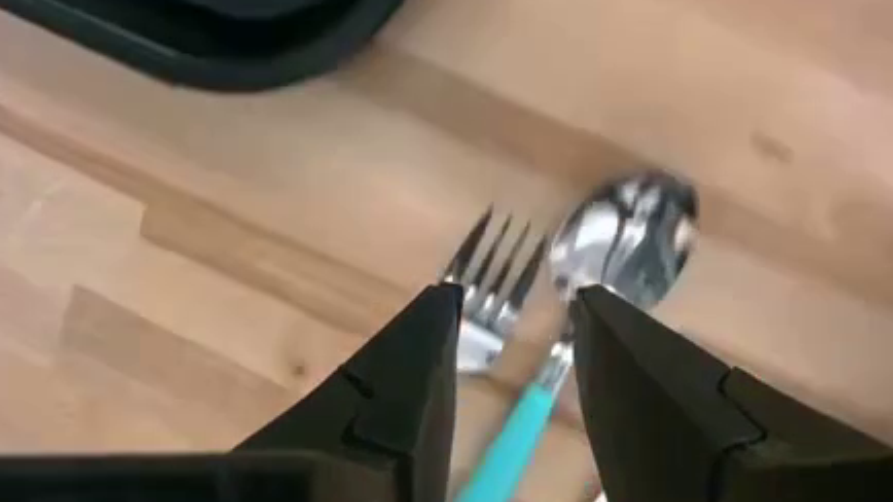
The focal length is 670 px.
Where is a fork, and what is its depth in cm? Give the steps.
Position in the image: (490, 313)
Endpoints: (442, 276), (520, 309)
Size in pixels = √((520 - 442)² + (309 - 276)²) = 85 px
Actual size ≈ 2.8 cm
Depth = focal length · actual size / size in pixels = 670 · 2.8 / 85 = 22.1 cm
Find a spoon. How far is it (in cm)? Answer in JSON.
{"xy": [622, 241], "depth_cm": 19.7}
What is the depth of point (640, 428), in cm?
7.8
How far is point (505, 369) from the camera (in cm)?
23.1
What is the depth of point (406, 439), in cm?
6.0
